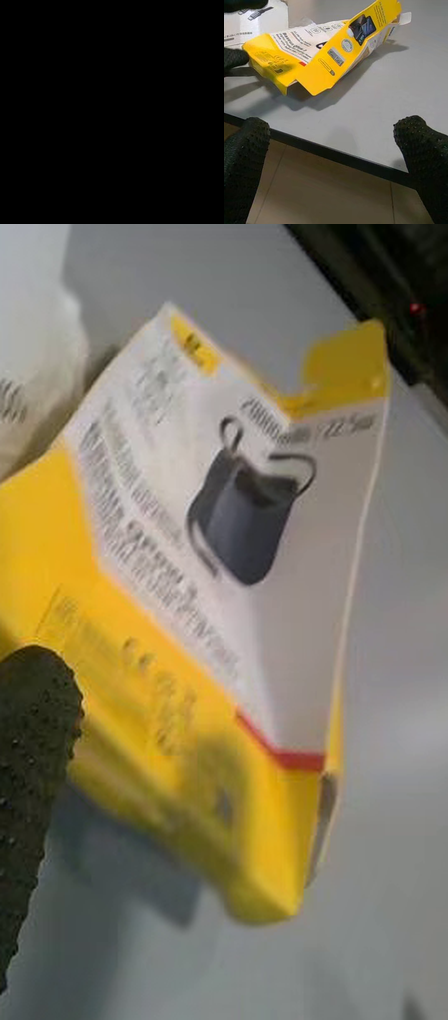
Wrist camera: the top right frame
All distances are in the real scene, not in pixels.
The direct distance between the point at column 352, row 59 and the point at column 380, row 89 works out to 4 cm.
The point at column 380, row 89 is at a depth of 20 cm.
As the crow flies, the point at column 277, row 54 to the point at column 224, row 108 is 8 cm.
